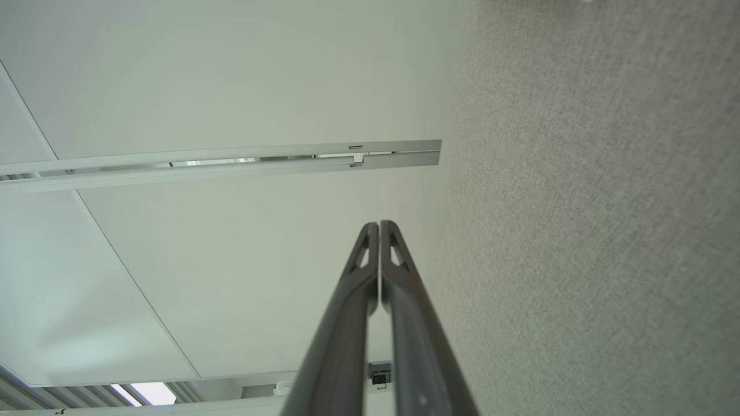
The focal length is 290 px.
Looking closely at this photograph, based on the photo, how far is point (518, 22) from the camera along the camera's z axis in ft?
0.658

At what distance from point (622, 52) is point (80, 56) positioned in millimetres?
928

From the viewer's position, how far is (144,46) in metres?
0.600

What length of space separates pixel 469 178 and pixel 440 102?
46.6 centimetres

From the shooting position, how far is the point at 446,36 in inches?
24.44

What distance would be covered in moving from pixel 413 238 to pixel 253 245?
51.3 cm

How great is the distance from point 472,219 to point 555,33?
0.175m

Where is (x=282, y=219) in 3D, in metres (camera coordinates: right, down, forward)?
(-0.258, 0.042, 0.861)

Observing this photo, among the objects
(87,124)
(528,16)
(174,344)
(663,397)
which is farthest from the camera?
(174,344)

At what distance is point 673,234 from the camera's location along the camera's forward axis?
10.8 centimetres

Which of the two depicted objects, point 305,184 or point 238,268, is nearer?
point 305,184

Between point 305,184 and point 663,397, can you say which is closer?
point 663,397

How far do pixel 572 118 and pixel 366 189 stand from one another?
674mm

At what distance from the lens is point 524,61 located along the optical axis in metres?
0.196

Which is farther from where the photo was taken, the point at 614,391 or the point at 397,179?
the point at 397,179

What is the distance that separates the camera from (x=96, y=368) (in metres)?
1.219

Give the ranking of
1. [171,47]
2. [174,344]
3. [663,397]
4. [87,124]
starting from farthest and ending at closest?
[174,344]
[87,124]
[171,47]
[663,397]

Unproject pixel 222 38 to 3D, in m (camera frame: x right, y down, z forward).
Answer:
(-0.311, -0.358, 0.603)

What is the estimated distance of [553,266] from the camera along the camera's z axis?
177mm

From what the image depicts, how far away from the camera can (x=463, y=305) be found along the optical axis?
0.327m

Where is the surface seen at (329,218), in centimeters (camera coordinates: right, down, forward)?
(-11.6, 3.9, 86.8)

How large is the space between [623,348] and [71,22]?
97.6 cm

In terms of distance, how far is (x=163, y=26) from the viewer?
1.913 ft
